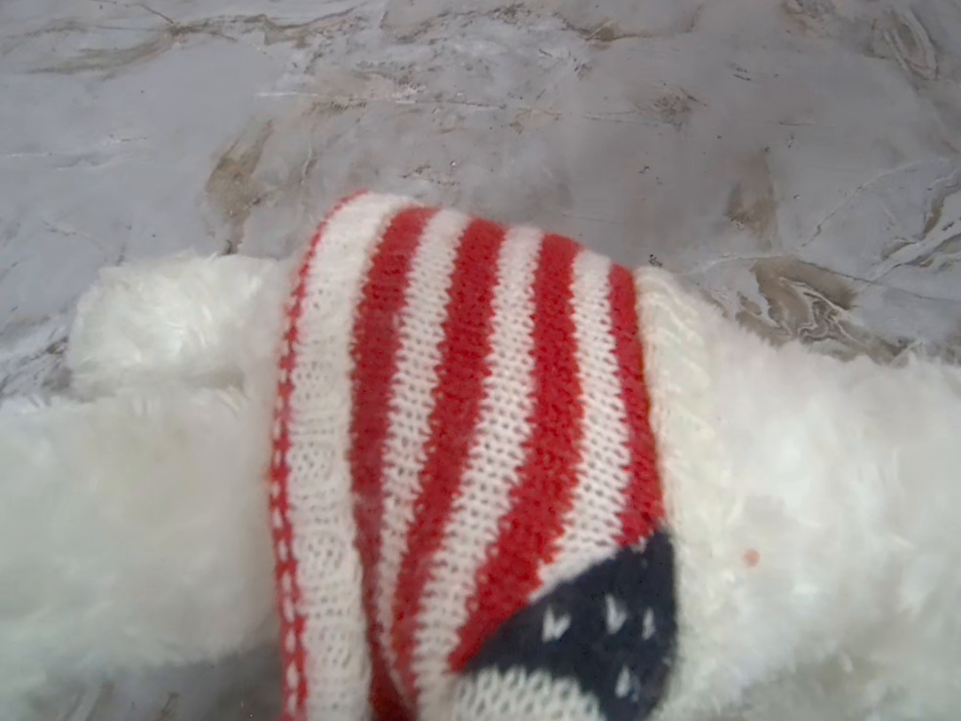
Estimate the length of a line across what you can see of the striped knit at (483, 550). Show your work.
True size ≈ 6.2 cm
Edges: (275, 543), (672, 558)
Apparent size = √((672 − 275)² + (558 − 543)²) = 397 px
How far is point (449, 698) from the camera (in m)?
0.077
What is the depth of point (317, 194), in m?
0.293
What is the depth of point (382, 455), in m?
0.096
